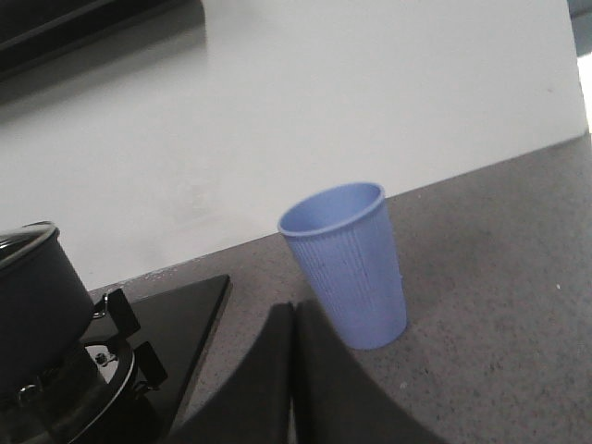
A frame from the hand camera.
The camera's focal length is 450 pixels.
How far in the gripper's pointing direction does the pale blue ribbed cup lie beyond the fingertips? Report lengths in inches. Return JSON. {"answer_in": 6.7}
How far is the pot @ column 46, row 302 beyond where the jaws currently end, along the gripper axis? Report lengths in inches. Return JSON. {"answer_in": 8.0}
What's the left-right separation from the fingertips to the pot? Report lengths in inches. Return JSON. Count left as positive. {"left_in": 7.6}
